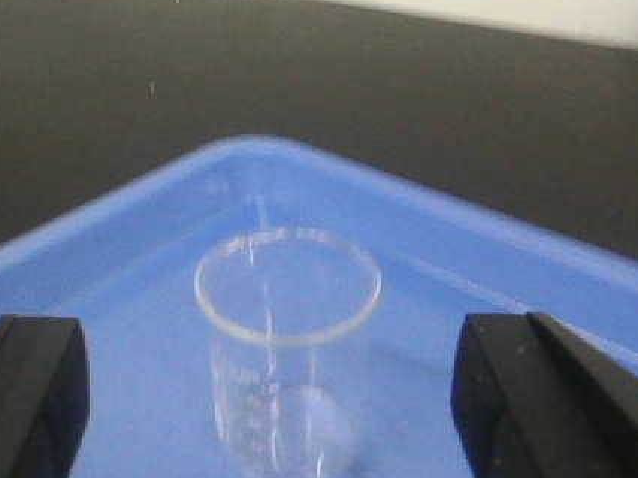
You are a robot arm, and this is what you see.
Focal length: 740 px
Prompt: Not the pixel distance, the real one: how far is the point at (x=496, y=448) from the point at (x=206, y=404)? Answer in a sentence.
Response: That's roughly 8.1 inches.

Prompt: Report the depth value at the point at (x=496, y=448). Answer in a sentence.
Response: The depth is 3.8 inches.

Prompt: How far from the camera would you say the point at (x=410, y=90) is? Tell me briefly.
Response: Somewhere near 22.2 inches.

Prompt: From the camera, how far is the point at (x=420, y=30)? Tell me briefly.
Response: Somewhere near 27.0 inches.

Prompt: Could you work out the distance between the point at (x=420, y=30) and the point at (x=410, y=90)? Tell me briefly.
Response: Approximately 5.8 inches.

